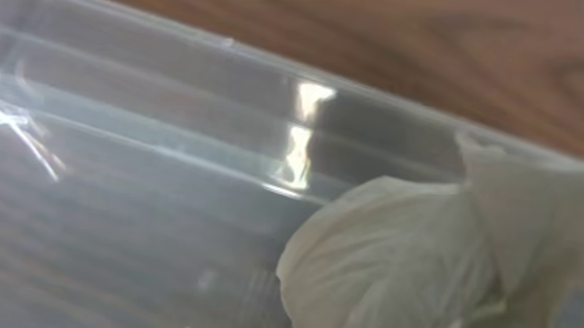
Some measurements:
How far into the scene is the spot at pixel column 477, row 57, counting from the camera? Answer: 11.6 inches
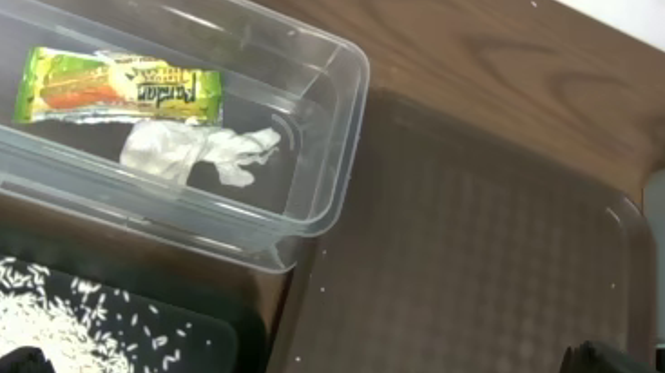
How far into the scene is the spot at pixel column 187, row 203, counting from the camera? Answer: 13.3 inches
